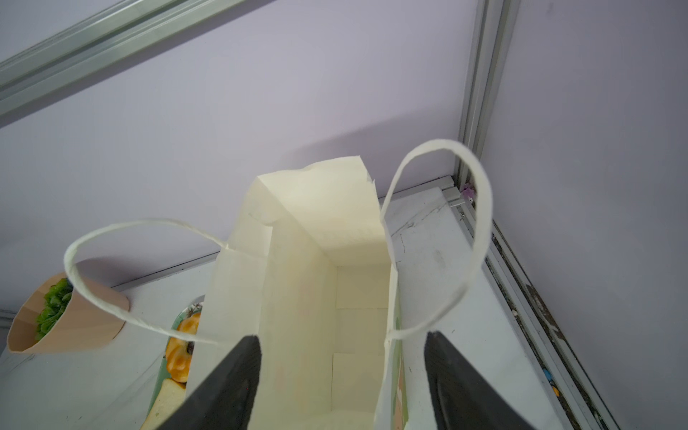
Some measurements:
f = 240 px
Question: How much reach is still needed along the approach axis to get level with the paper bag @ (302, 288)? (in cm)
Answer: About 17.9 centimetres along the axis.

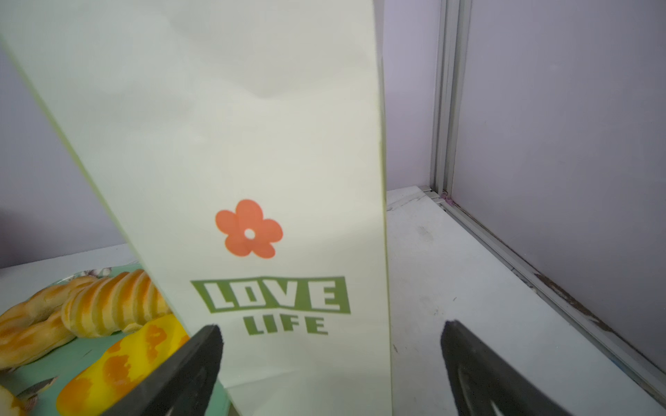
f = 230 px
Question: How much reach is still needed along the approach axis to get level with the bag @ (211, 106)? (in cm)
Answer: About 1.6 centimetres along the axis.

